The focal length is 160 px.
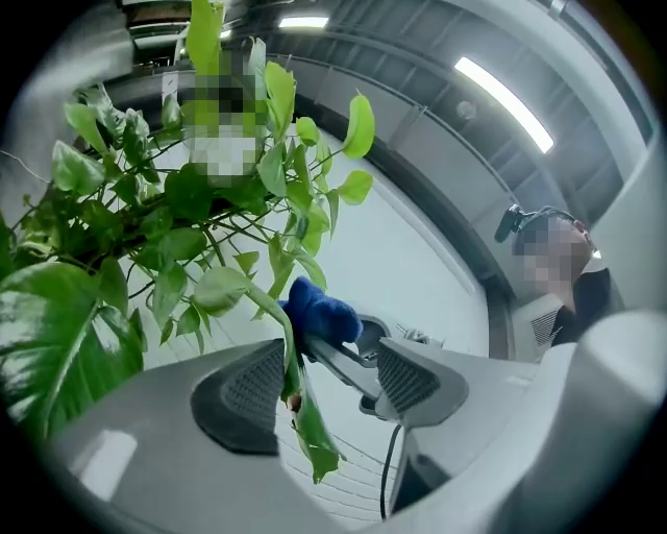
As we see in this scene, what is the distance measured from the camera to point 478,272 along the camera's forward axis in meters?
1.82

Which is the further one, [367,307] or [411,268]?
[411,268]

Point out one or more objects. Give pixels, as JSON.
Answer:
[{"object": "hanging leaf", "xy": [311, 432]}]

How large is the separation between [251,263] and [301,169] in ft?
1.01

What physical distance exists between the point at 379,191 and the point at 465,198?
3.097 feet

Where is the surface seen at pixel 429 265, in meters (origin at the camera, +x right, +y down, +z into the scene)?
(0.840, 0.021, 1.258)

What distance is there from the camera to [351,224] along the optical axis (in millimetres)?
1033

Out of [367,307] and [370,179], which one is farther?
[370,179]

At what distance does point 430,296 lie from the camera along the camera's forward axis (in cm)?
103.9

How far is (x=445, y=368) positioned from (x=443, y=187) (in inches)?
77.38

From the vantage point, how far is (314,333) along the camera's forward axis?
0.477 ft

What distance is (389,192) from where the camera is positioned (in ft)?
4.79

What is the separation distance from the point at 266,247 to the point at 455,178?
1.87m

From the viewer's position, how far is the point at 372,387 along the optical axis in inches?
4.98

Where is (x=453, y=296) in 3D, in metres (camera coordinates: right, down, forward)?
(1.086, 0.306, 1.213)

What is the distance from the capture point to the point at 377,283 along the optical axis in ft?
2.85

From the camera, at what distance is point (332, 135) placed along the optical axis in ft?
6.75

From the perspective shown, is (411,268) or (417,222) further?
(417,222)
